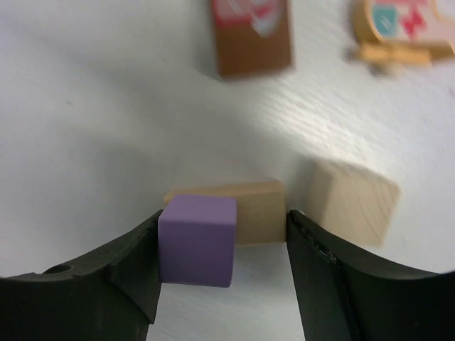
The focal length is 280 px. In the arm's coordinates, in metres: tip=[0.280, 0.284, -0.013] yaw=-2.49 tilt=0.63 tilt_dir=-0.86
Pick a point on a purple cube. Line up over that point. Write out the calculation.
Purple cube: pixel (196, 224)
Where the gripper would land: (227, 216)
Offset right in the image ≈ -0.010 m
Offset up in the image ≈ 0.010 m, after correcting for the viewing angle (in raw pixels, the point is below the landing spot)
Image right, in the arm's axes = (cos(yaw), sin(yaw)) = (cos(-2.49), sin(-2.49)) = (-0.795, -0.606)
Image up, in the arm's axes = (-sin(yaw), cos(yaw)) = (0.606, -0.795)
Move = offset right × image right + offset up × image up = -0.010 × (-0.795, -0.606) + 0.010 × (0.606, -0.795) = (0.014, -0.002) m
Target = tip + move = (0.280, 0.284) + (0.014, -0.002) = (0.294, 0.282) m
Length of the move = √(0.014² + (-0.002)²) = 0.014 m
Lined up before the move (within 0.02 m)? 0.014 < 0.02, so yes
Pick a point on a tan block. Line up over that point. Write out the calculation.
Tan block: pixel (350, 199)
Where the gripper would land: (227, 216)
Offset right in the image ≈ 0.055 m
Offset up in the image ≈ 0.017 m
Image right, in the arm's axes = (cos(yaw), sin(yaw)) = (cos(-2.49), sin(-2.49)) = (-0.795, -0.606)
Image up, in the arm's axes = (-sin(yaw), cos(yaw)) = (0.606, -0.795)
Move = offset right × image right + offset up × image up = 0.055 × (-0.795, -0.606) + 0.017 × (0.606, -0.795) = (-0.033, -0.047) m
Target = tip + move = (0.280, 0.284) + (-0.033, -0.047) = (0.247, 0.237) m
Length of the move = √((-0.033)² + (-0.047)²) = 0.057 m
Lined up before the move (within 0.02 m)? 0.057 ≥ 0.02, so no
